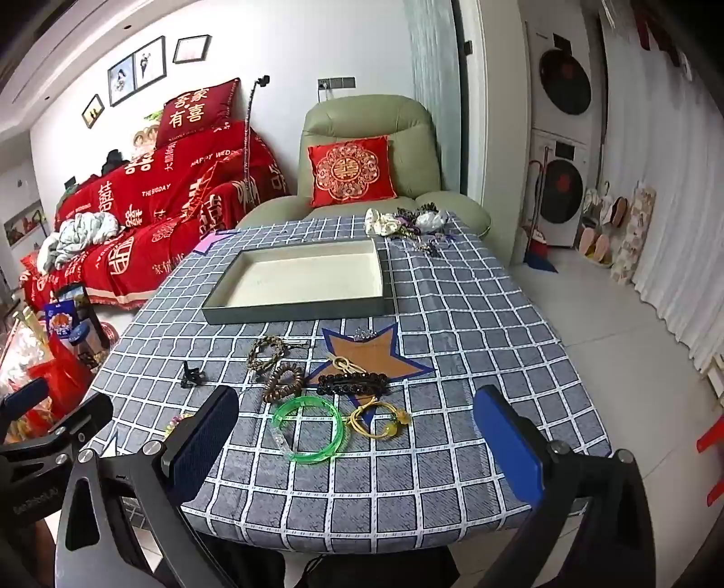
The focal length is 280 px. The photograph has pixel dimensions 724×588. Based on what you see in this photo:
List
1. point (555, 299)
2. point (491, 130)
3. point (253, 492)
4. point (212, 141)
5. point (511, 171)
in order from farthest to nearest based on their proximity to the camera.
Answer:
point (212, 141), point (555, 299), point (511, 171), point (491, 130), point (253, 492)

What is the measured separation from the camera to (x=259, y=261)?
571 mm

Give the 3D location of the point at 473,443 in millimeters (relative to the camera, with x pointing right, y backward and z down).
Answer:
(119, -239, 135)

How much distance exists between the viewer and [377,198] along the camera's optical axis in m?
1.211

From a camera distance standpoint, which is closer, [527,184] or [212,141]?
[527,184]

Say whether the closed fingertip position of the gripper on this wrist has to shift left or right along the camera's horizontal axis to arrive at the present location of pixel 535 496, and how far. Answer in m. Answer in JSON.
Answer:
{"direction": "right", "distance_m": 0.049}

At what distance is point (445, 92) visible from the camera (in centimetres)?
107.3

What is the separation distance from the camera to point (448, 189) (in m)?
1.387

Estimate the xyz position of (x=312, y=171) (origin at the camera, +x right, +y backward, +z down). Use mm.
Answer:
(-212, -1284, -702)

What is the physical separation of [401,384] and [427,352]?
0.202 feet

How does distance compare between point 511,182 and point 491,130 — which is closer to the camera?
point 491,130

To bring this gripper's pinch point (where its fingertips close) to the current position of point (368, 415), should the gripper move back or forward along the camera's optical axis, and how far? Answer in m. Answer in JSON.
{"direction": "forward", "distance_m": 0.150}

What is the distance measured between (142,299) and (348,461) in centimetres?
167.5

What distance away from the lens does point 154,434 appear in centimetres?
25.3

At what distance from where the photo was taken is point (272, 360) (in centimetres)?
34.1

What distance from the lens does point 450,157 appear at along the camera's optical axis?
51.03 inches

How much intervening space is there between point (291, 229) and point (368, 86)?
156.8cm

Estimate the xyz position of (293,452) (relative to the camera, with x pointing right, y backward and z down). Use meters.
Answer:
(-0.061, -0.248, 0.143)

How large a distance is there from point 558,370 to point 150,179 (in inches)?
92.93

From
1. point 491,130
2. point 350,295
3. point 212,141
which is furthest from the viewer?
point 212,141

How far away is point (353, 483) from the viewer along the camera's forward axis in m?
0.222

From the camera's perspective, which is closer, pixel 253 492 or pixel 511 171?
pixel 253 492

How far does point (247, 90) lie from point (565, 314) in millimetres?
2472

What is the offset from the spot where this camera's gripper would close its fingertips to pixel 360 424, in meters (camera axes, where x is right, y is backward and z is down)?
(0.005, -0.142, 0.082)

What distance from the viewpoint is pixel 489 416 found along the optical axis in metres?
0.091

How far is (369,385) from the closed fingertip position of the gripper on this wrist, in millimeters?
181

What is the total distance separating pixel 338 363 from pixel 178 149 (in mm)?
1989
